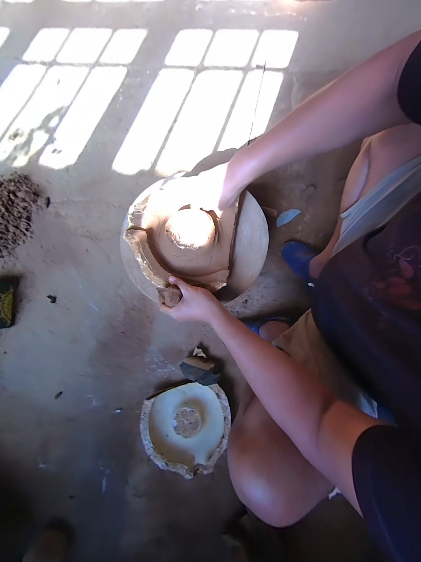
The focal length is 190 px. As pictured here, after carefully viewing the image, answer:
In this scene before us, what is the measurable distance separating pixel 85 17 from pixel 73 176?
45.50 inches

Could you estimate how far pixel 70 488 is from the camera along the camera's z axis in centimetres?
65.7

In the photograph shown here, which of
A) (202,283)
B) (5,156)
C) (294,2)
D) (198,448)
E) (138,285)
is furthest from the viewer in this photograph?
(294,2)

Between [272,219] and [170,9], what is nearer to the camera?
[272,219]

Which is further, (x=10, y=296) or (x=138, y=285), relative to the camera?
(x=10, y=296)

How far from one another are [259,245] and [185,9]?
1.61 m

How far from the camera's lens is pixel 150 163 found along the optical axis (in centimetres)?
92.3

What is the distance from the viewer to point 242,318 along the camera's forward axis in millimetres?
744

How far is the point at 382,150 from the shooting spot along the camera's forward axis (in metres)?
0.39

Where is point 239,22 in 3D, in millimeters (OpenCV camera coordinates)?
(168, -1487, 1080)

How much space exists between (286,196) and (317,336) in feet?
2.20

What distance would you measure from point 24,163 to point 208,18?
133.1 cm

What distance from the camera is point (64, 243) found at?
81.9cm

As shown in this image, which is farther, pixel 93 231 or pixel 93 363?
pixel 93 231

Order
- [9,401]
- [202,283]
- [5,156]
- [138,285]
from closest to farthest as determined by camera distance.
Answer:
[202,283], [138,285], [9,401], [5,156]

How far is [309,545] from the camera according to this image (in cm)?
66.6

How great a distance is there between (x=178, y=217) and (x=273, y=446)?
1.517 feet

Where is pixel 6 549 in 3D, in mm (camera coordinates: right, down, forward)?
(-616, 809, 566)

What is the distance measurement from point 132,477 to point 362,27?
2.47 meters

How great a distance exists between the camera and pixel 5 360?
0.73 m

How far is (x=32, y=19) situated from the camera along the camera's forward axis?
115.1 cm

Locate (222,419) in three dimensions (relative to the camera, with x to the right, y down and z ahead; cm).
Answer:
(3.9, 46.1, 62.6)

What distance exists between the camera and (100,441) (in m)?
0.67
